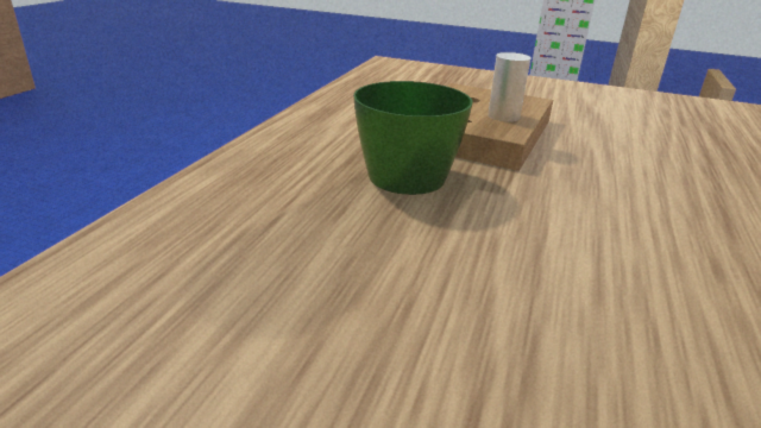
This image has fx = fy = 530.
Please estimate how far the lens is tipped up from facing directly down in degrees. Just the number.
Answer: 61
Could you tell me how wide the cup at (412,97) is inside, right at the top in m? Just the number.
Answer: 0.07
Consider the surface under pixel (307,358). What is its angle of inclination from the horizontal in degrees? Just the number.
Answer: 0
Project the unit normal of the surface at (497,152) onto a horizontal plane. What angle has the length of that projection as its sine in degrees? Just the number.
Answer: 90
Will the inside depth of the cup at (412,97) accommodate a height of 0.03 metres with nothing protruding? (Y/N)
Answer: Y
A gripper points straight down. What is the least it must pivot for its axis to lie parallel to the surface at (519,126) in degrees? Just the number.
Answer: 88
